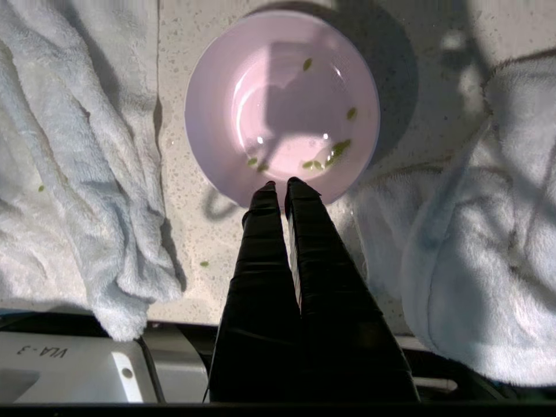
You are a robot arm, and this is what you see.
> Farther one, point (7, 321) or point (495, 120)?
point (7, 321)
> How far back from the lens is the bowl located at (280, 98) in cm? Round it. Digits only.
26
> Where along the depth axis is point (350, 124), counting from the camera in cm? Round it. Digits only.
26
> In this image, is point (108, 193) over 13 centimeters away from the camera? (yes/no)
yes
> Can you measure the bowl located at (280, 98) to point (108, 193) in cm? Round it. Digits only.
15
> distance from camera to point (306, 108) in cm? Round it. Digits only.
26
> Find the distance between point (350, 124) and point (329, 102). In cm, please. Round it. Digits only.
2
